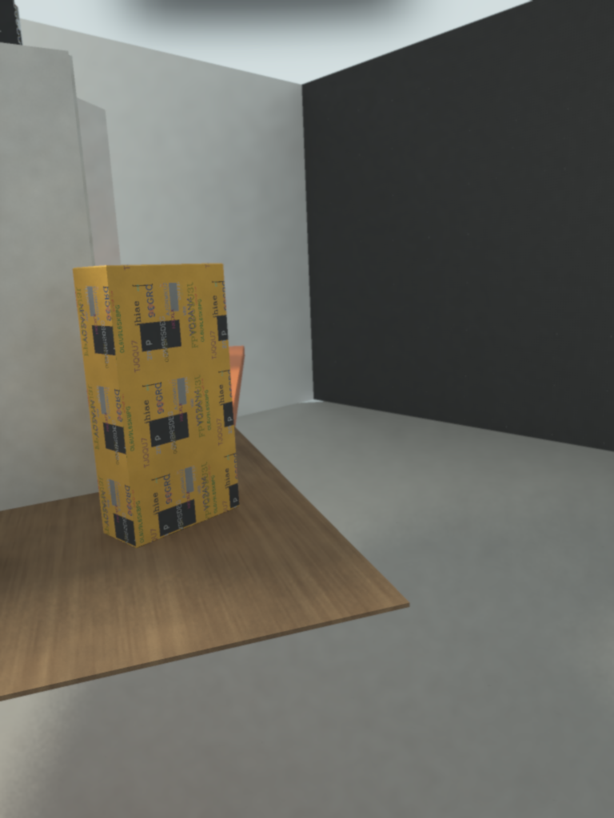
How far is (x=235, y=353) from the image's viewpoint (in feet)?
4.527

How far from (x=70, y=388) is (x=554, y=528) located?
2446 millimetres

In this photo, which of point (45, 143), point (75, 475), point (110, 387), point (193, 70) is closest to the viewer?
point (110, 387)

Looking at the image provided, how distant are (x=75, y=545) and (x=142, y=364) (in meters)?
0.128

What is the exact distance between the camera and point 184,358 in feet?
1.325

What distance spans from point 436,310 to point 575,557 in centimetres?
231.4

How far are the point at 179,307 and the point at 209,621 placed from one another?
0.643 feet

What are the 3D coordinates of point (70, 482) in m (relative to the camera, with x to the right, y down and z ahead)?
(-0.188, 0.058, 0.490)

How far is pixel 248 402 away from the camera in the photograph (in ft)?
15.862

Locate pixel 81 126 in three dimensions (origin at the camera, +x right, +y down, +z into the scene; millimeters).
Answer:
(-377, -472, 1029)

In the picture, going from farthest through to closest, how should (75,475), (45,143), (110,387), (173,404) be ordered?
(75,475)
(45,143)
(173,404)
(110,387)

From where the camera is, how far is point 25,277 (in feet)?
1.476

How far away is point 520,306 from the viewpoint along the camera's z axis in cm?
378.8

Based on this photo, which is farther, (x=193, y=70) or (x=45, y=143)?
(x=193, y=70)

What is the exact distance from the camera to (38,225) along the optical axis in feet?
1.470

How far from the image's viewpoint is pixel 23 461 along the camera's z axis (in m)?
0.471

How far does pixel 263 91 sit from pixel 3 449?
15.508 feet

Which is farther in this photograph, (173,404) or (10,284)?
(10,284)

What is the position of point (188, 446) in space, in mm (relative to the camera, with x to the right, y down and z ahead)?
(-80, 26, 415)

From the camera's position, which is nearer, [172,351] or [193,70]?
[172,351]

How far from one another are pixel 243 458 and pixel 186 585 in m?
0.238

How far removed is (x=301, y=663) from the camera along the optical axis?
1731 millimetres

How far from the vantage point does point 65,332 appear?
46.9 centimetres
